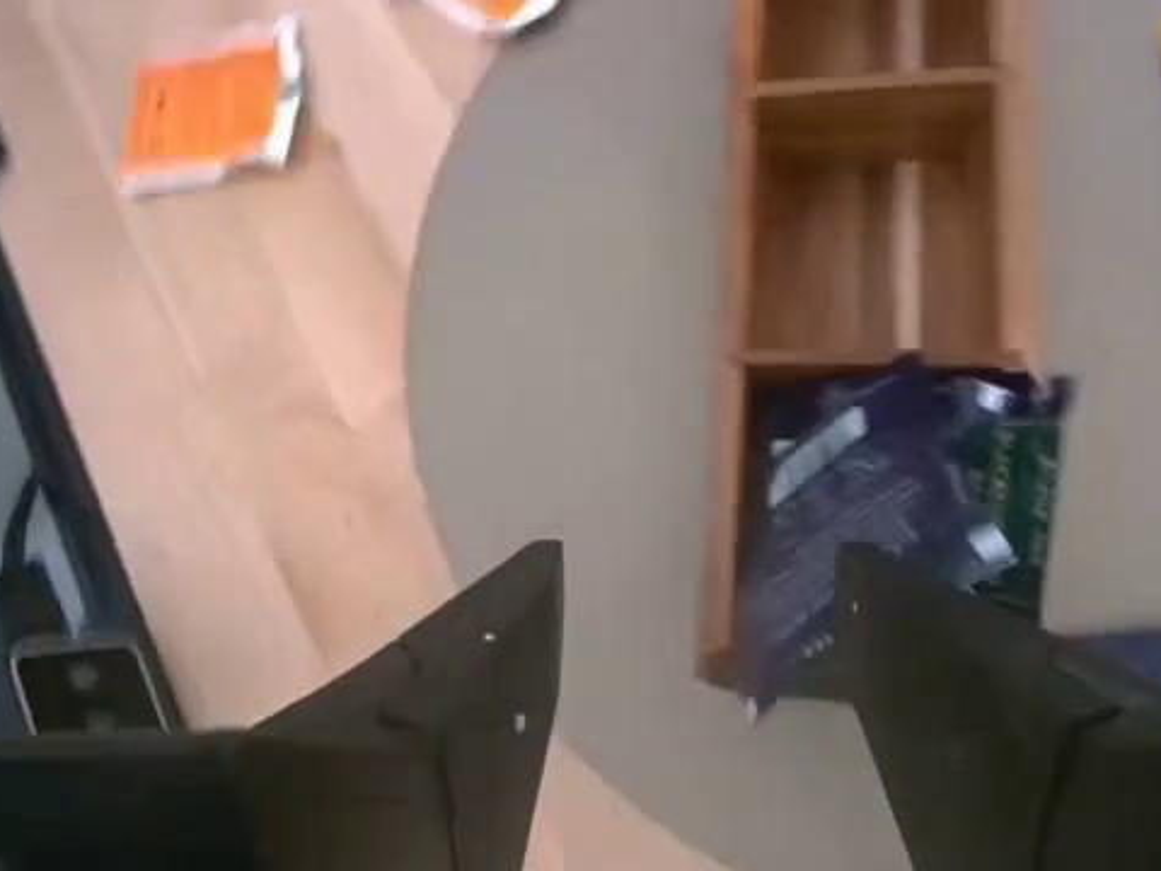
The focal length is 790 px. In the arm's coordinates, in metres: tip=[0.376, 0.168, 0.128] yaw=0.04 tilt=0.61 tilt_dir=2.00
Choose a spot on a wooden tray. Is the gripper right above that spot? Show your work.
Wooden tray: at (879, 218)
Going straight down, the gripper lands at: (767, 584)
Offset right in the picture ≈ 0.034 m
Offset up in the picture ≈ 0.114 m
Picture right, in the arm's axes = (cos(yaw), sin(yaw)) = (cos(0.04), sin(0.04)) = (0.999, 0.040)
Picture up, in the arm's axes = (-sin(yaw), cos(yaw)) = (-0.040, 0.999)
Move = offset right × picture right + offset up × picture up = 0.034 × (0.999, 0.040) + 0.114 × (-0.040, 0.999) = (0.029, 0.115) m
Target = tip + move = (0.376, 0.168) + (0.029, 0.115) = (0.405, 0.283) m
Length of the move = √(0.029² + 0.115²) = 0.119 m
Lined up (within 0.02 m)? 0.119 ≥ 0.02, so no
